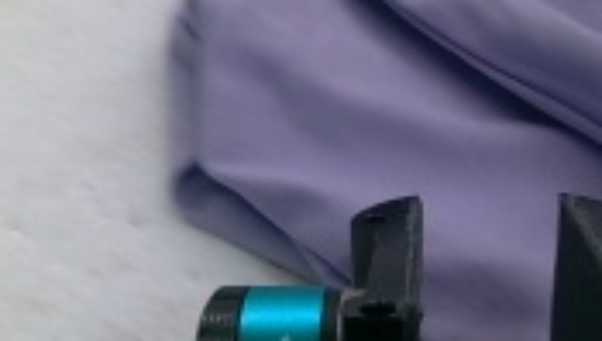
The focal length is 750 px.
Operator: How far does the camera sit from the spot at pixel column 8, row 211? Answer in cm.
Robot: ~13.6cm
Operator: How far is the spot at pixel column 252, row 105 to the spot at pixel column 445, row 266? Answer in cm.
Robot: ~4.5cm
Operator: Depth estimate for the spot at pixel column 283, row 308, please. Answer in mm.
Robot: ~82mm
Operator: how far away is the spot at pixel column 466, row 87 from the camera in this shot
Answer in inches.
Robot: ~5.6in
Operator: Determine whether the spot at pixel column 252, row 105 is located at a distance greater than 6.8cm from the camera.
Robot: Yes
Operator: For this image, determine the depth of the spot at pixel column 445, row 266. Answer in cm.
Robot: ~10.8cm
